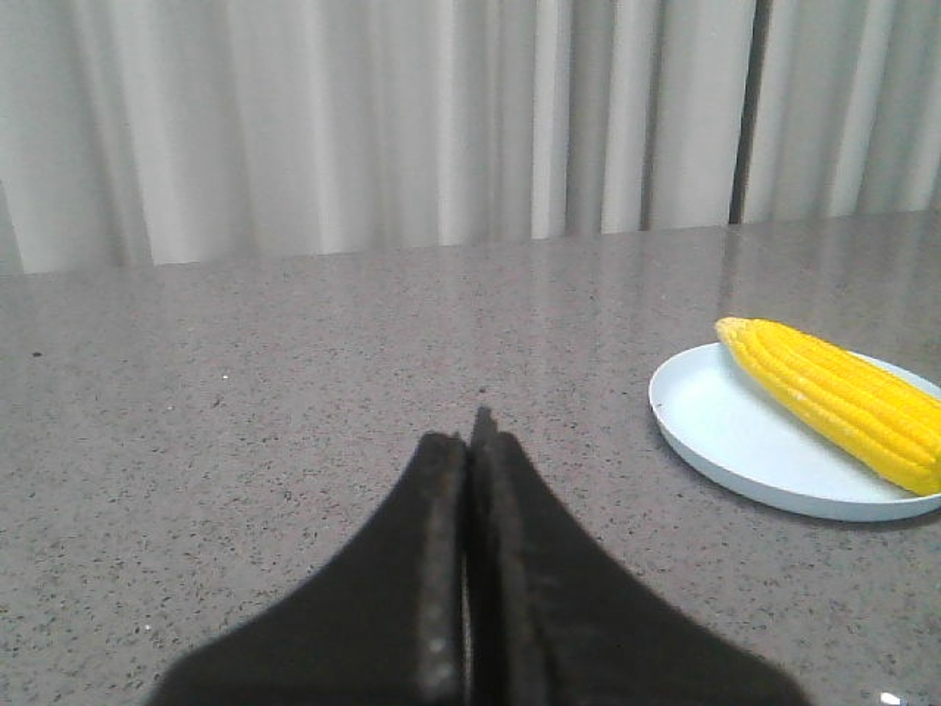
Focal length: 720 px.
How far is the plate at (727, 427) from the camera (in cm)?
42.0
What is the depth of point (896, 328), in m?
0.584
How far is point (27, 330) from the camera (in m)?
0.620
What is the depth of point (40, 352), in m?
0.579
